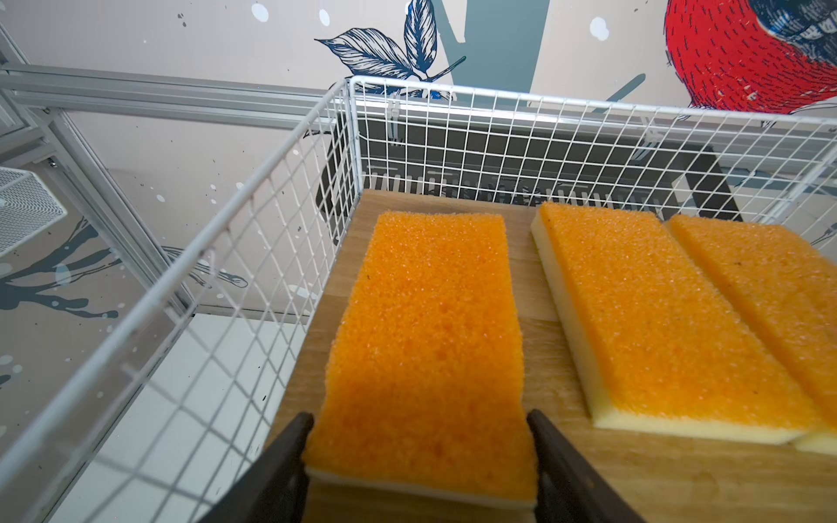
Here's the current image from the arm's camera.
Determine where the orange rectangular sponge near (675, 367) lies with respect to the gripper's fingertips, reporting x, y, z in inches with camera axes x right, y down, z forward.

(3.8, -0.5, 0.6)

